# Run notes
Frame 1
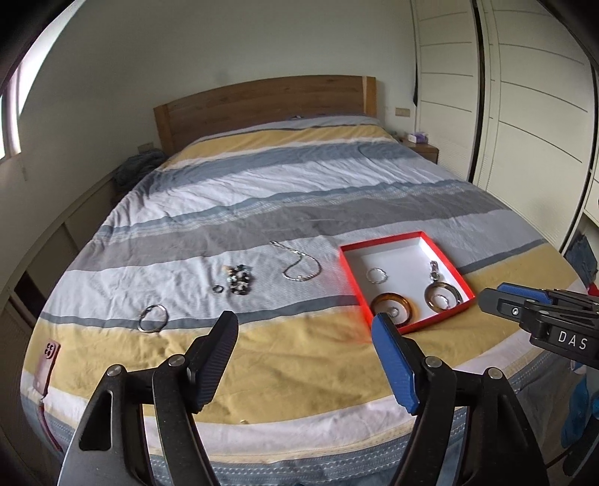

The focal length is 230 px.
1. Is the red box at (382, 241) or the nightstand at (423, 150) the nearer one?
red box
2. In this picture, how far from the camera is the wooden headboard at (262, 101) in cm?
151
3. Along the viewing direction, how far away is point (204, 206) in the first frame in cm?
73
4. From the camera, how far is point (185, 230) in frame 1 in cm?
63
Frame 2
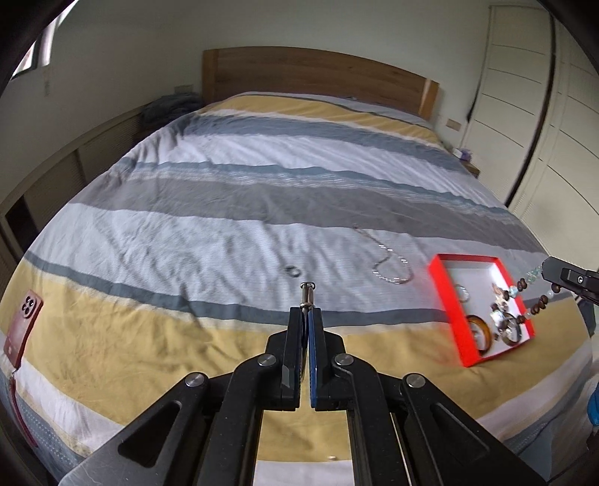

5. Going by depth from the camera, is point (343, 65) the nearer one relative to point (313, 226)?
No.
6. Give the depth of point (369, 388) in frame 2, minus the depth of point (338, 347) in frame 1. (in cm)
-26
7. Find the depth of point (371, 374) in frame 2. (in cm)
7
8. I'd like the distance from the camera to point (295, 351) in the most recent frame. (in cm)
9
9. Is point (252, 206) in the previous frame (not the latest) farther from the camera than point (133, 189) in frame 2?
Yes.
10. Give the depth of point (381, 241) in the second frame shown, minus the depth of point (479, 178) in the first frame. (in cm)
-88
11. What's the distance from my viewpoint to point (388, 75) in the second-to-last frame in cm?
152
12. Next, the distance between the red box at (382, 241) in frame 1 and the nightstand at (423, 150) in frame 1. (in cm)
170
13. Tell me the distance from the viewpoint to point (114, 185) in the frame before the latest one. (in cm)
137
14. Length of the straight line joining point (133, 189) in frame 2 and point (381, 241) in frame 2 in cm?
60
